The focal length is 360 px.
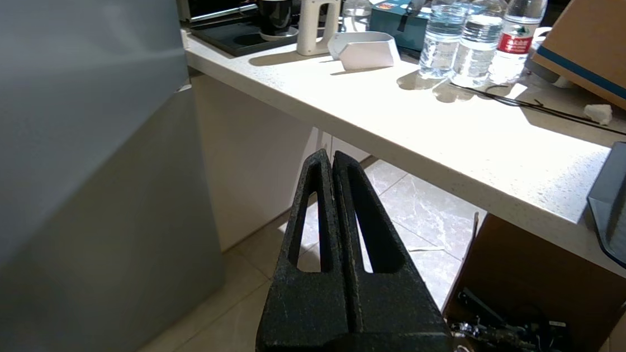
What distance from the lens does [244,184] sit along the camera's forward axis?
1243 mm

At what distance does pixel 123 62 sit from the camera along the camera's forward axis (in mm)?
699

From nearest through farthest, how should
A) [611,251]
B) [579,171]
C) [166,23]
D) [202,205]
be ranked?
[611,251] < [579,171] < [166,23] < [202,205]

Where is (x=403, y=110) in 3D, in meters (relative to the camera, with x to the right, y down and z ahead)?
(0.158, -0.116, 0.641)

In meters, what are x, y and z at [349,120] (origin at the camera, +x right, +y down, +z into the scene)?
(0.059, -0.092, 0.602)

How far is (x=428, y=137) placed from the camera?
1.877ft

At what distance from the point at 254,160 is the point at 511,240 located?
2.706ft

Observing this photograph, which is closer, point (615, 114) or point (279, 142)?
point (615, 114)

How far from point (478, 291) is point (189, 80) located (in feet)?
3.539

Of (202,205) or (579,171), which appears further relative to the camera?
(202,205)

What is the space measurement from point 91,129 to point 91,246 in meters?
0.288

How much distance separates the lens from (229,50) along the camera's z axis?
0.841m

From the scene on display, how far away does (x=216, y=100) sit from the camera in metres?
0.996

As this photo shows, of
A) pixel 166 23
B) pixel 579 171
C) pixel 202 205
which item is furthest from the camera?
pixel 202 205

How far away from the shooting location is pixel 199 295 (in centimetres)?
118.6

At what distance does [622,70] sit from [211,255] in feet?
3.535

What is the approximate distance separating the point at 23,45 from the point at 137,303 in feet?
2.349

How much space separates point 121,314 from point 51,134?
0.556m

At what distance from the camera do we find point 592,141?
58.0cm

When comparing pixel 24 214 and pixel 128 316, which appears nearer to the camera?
pixel 24 214

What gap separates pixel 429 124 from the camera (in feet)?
1.981

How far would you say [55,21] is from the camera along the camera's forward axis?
1.933 feet

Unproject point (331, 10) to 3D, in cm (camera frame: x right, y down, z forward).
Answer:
(4.0, -37.8, 82.0)
